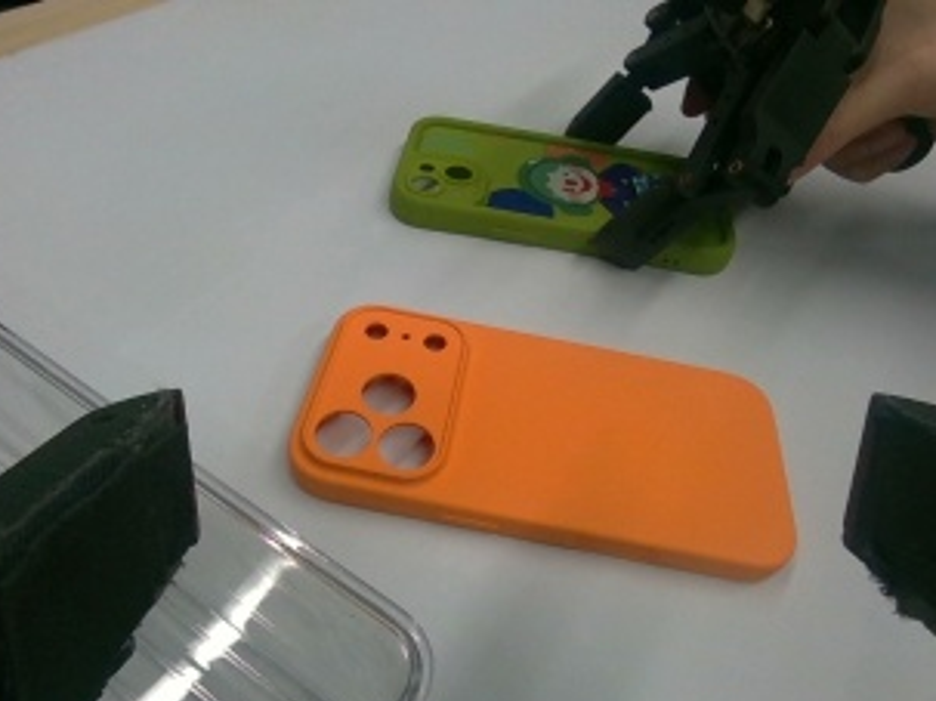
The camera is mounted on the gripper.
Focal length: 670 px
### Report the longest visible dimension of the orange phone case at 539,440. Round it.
The maximum extent of the orange phone case at 539,440 is roughly 15 cm.

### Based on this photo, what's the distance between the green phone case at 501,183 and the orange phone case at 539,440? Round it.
From the green phone case at 501,183 to the orange phone case at 539,440 it is 14 cm.

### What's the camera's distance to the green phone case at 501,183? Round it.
The green phone case at 501,183 is at a depth of 30 cm.

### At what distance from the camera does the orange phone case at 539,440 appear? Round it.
The distance between the lens and the orange phone case at 539,440 is 21 cm.

